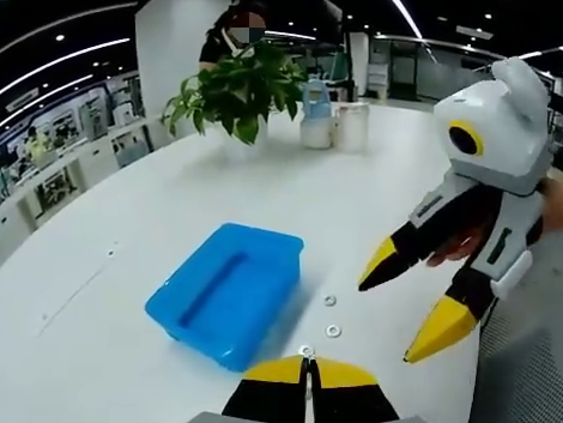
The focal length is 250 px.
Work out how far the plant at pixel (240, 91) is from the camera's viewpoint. 520 mm.
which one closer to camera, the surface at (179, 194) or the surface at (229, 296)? The surface at (229, 296).
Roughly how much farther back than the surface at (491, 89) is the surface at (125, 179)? 668 mm.
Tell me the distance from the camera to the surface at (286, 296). 288 mm.
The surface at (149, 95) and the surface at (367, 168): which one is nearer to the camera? The surface at (367, 168).
